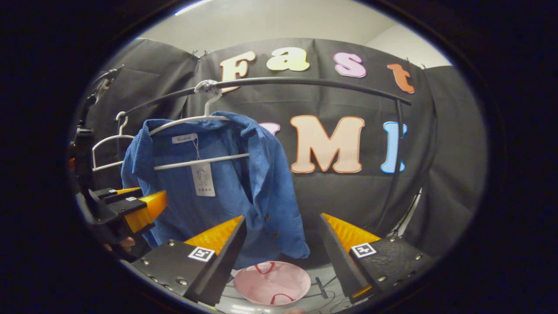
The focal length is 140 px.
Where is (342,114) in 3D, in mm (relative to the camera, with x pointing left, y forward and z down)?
(-336, 661, -280)

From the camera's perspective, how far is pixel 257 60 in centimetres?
77.1

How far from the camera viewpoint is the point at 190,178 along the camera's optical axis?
0.318 m

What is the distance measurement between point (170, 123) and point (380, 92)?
51.1 cm

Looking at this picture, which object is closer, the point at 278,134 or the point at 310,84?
the point at 310,84

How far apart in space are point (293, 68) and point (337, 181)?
33.00 inches

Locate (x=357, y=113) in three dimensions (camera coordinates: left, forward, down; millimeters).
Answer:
(-422, 633, -288)

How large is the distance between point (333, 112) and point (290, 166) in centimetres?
41.5

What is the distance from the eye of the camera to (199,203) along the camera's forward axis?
0.332 metres

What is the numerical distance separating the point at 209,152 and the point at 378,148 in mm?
766

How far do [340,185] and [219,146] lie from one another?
61.6 centimetres

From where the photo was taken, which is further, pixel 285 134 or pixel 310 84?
pixel 285 134

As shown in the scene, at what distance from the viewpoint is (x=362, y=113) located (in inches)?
24.55

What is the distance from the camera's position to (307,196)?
0.719m

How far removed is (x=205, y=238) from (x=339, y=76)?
96.5 cm

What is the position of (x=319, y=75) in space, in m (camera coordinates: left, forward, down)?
(-0.241, 0.682, -0.590)

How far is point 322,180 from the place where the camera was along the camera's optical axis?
2.299 ft

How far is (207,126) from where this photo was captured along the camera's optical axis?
0.954ft

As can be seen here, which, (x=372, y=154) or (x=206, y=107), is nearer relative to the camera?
(x=206, y=107)

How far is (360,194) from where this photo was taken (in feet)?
2.108

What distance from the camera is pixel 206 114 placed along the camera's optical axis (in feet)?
0.880
